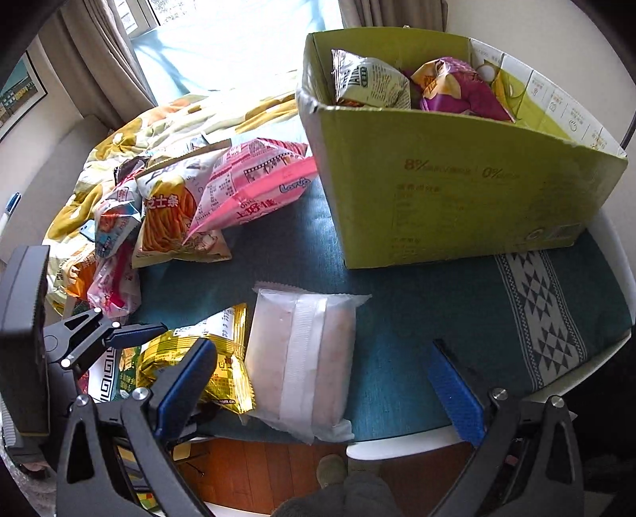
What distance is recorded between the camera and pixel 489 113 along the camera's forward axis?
0.559ft

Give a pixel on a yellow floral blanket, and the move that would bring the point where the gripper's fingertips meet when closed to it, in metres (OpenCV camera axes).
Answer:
[131, 131], offset (-0.879, -0.695, 0.617)

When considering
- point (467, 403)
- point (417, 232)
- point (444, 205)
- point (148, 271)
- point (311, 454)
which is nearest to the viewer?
point (467, 403)

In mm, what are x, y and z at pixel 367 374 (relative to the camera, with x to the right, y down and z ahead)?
(30, 64, 141)

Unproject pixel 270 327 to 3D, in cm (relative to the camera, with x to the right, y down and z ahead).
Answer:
(-2.8, 3.2, 13.8)

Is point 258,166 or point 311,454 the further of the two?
point 311,454

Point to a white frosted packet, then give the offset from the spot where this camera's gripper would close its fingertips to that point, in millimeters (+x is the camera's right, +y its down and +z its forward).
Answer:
(305,358), offset (-8, 9, -6)

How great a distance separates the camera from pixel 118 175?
0.26 m

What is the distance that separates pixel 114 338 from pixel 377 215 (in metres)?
0.20

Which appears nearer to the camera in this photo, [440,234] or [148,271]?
[440,234]

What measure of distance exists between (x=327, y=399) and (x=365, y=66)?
0.27 metres

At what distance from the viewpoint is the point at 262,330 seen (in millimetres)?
140

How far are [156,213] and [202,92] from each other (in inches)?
47.65

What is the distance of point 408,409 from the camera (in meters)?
0.12

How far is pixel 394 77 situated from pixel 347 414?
0.29 m

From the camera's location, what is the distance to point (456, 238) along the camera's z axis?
0.13m

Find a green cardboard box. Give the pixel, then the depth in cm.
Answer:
(457, 191), 9.3 cm

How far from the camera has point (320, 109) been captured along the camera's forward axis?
0.07 meters

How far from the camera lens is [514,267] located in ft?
0.47

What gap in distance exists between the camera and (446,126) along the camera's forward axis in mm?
63
